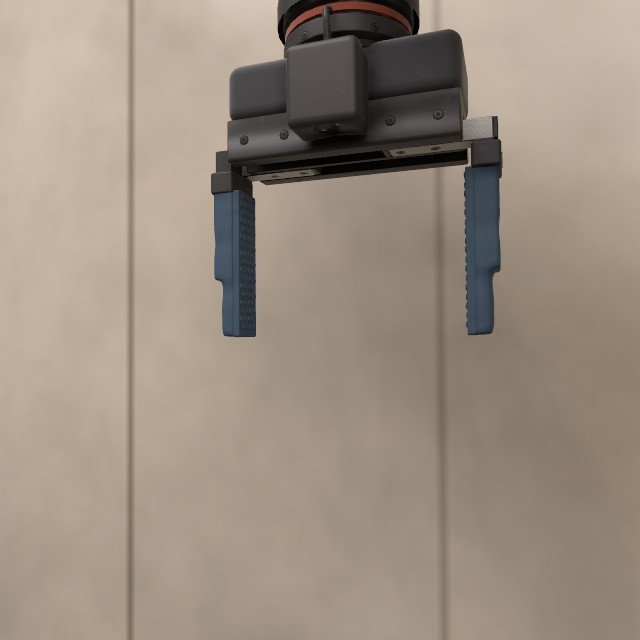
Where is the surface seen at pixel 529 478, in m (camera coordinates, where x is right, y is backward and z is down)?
(0.153, -0.404, 0.116)

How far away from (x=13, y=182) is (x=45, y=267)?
0.098 metres

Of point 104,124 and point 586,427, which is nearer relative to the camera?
point 586,427

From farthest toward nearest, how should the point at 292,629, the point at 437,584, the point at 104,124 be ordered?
the point at 104,124, the point at 292,629, the point at 437,584

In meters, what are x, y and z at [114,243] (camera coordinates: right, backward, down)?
(-0.195, -0.524, -0.072)

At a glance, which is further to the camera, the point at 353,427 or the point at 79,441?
the point at 79,441

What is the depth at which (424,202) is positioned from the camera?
433 millimetres

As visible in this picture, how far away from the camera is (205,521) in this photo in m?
0.487

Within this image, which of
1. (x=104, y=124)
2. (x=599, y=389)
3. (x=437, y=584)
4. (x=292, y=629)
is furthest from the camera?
(x=104, y=124)

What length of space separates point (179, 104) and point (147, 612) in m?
0.464

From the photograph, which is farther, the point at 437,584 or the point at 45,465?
the point at 45,465

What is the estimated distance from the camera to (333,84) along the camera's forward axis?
0.229 meters

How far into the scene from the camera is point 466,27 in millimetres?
426

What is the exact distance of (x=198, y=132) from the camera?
49.8cm

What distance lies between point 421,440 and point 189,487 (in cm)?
21.2

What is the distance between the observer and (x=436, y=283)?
0.428m

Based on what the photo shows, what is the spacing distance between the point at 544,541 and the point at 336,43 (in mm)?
359

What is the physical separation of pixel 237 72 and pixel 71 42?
378 millimetres

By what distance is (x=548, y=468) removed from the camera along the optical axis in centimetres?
40.0

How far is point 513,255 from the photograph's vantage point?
41.1cm

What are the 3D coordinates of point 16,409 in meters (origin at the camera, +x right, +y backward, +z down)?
(-0.305, -0.557, 0.090)

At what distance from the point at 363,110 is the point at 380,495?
1.007 ft

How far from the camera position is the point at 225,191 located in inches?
11.08
